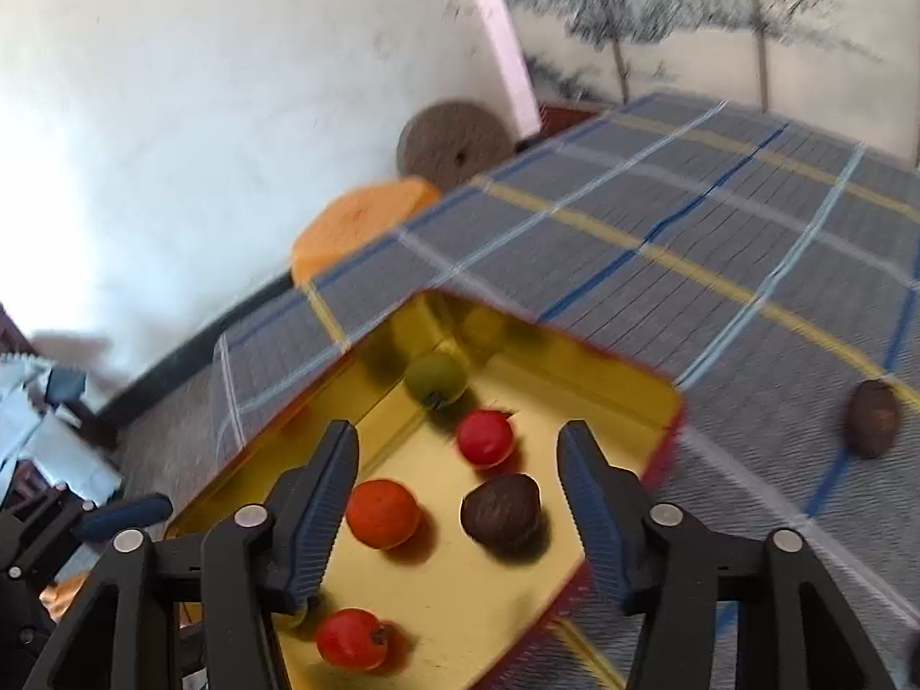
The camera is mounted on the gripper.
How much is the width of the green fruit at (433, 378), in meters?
0.034 meters
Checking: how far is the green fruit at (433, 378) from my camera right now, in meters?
0.243 meters
